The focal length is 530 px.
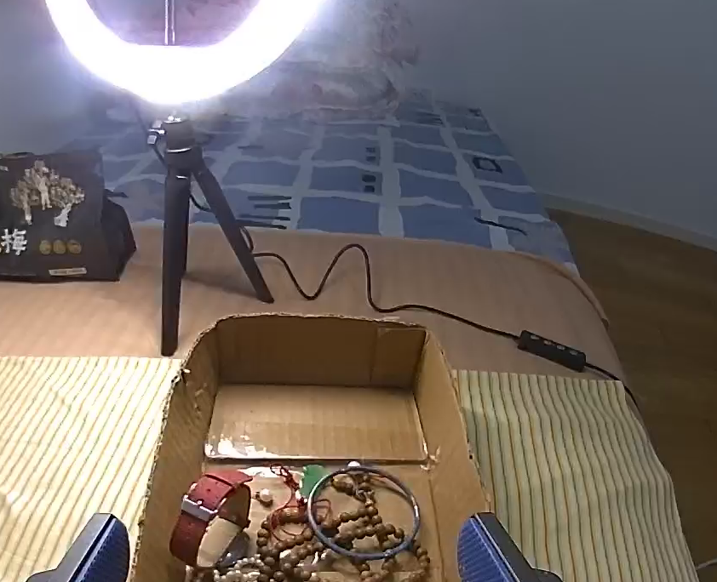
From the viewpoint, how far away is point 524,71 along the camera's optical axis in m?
1.49

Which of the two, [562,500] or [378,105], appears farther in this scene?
[378,105]

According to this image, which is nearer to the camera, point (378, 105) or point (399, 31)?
point (399, 31)

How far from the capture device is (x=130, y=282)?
0.53 meters

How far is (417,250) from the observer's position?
2.047 feet

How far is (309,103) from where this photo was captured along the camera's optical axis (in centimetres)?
114.0

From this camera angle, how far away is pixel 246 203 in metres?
0.74

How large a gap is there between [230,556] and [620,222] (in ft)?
6.02

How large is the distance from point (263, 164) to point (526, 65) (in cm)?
103.8

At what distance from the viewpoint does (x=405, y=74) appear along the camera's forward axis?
3.660ft

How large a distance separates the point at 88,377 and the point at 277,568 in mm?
240

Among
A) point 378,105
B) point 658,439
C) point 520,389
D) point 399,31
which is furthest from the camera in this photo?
point 378,105

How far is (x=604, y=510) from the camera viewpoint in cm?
32.2

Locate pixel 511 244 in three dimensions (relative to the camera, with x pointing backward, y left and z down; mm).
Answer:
(-696, -209, -67)

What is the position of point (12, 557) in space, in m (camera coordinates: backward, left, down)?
(-0.245, 0.217, 0.162)

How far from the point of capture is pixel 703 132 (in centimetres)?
150.2

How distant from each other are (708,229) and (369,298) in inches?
70.90

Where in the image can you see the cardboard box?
(169, 461)
